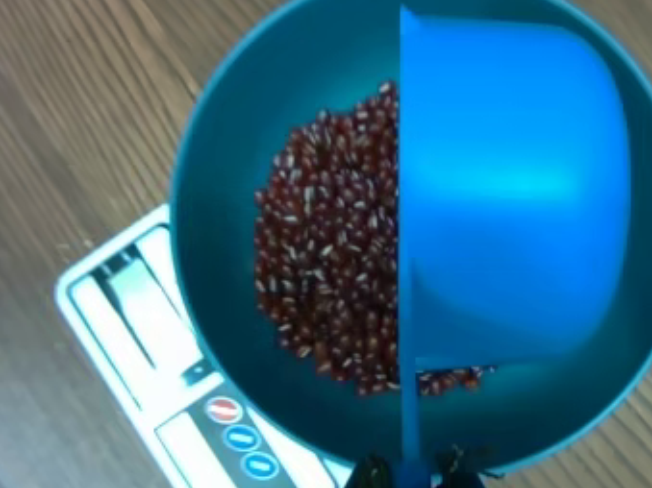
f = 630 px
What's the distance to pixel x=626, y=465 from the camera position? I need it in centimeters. approx. 27.6 cm
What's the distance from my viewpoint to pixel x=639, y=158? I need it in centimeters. approx. 20.5 cm
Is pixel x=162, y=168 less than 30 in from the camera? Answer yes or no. yes
